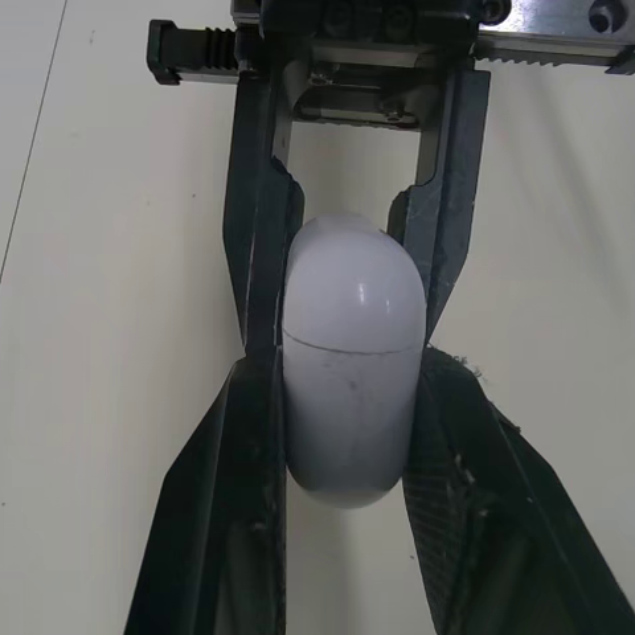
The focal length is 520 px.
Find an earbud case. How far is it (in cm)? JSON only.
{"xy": [353, 332], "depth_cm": 7.1}
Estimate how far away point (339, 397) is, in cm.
7.3
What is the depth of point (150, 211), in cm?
26.2
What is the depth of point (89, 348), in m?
0.239
